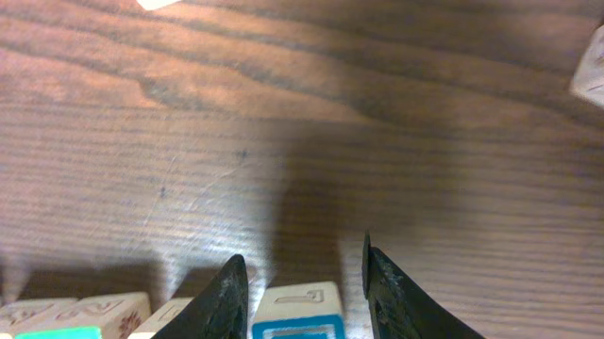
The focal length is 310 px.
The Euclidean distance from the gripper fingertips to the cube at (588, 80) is 133 mm.
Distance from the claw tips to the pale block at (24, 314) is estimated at 111 mm.
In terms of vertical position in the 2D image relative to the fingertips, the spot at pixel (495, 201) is further up.
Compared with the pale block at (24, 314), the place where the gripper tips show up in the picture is higher.
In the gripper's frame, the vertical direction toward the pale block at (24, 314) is down.
